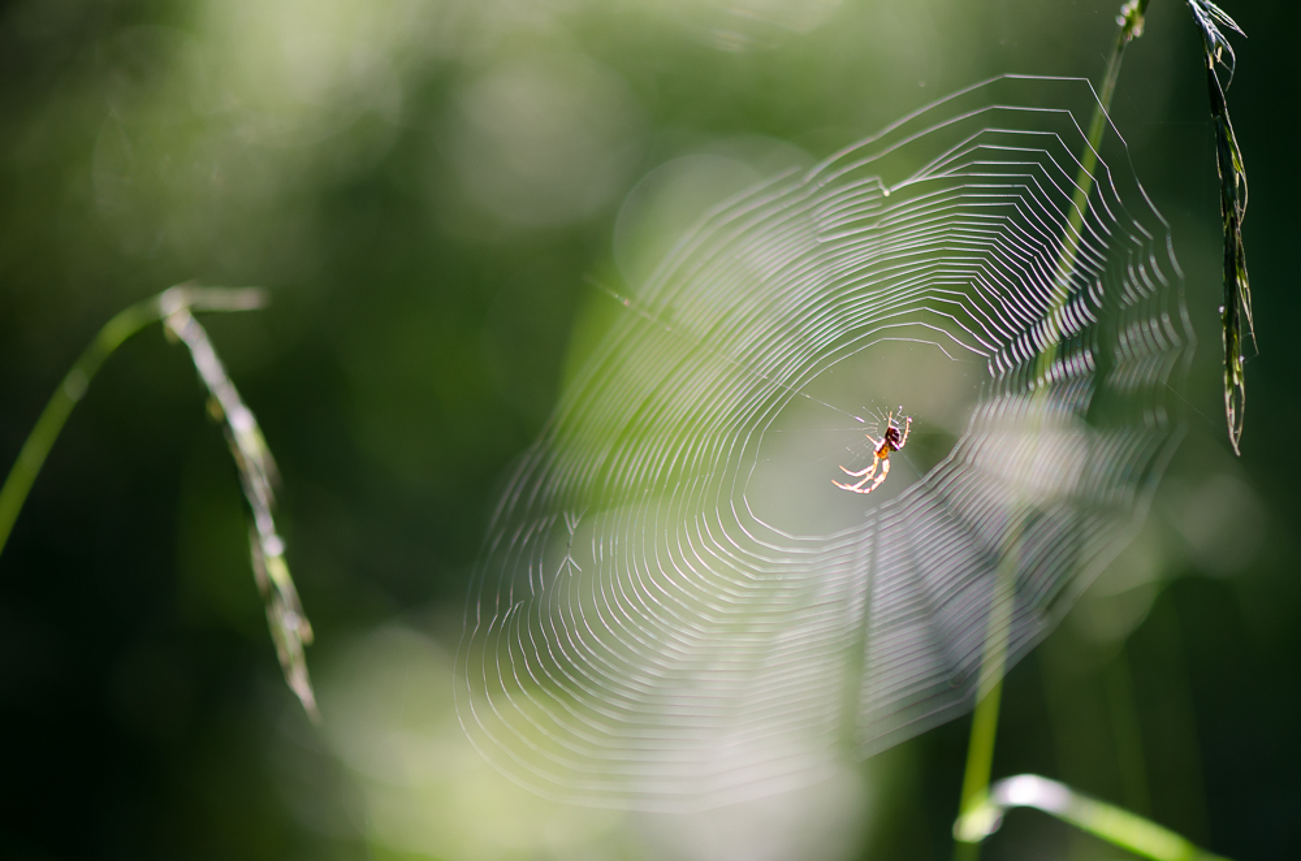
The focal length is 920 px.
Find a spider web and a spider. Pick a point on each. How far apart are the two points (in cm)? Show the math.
Spider web: pixel (748, 431), depth ≈ 15.1 cm
Spider: pixel (878, 457), depth ≈ 14.5 cm
Difference across the image ≈ 2.0 cm
Depth difference = 15.1 - 14.5 = 0.6 cm
Distance = √(difference across the image² + depth difference²) = √(2.0² + 0.6²) = 2.1 cm
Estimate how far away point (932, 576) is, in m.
0.156
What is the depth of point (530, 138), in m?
0.226
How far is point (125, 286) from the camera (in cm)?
19.1
